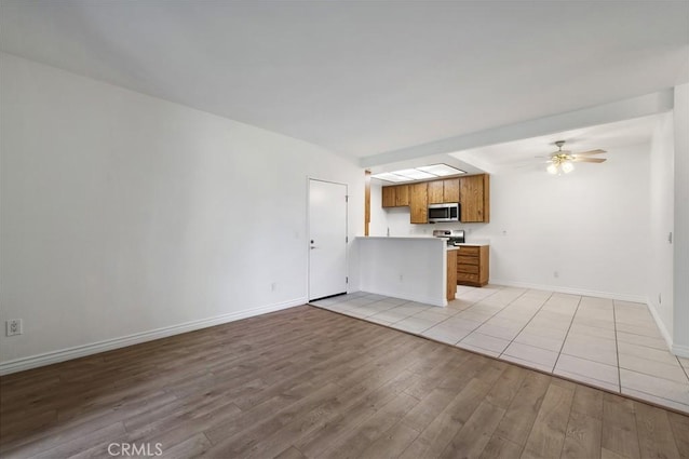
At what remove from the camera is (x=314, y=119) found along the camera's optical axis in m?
3.58

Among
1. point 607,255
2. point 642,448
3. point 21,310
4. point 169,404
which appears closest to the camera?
point 642,448

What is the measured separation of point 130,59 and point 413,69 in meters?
2.43

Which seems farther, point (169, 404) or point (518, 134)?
point (518, 134)

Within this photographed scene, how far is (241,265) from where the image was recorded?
3752 millimetres

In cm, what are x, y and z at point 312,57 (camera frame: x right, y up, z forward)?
(-26, 142, 230)

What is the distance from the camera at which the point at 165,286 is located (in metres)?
3.11

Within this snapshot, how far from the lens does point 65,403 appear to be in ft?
6.39

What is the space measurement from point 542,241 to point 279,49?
5.93 meters

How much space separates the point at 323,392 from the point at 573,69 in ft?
11.2

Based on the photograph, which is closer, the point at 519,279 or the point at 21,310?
the point at 21,310

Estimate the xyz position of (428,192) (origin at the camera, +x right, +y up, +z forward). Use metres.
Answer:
(2.12, 0.93, 7.03)

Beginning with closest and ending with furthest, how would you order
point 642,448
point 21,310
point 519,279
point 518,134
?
1. point 642,448
2. point 21,310
3. point 518,134
4. point 519,279

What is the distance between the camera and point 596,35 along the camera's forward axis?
6.60ft

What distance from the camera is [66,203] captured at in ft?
8.34

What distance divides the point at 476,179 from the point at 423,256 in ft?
8.95

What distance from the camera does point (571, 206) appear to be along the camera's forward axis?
529 cm

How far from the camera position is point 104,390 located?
210 cm

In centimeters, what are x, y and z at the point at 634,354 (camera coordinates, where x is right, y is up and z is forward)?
(282, -122, 270)

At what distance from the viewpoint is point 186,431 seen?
1.67m

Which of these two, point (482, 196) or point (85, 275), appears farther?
point (482, 196)

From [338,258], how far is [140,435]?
3728 millimetres

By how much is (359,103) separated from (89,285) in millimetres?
3271
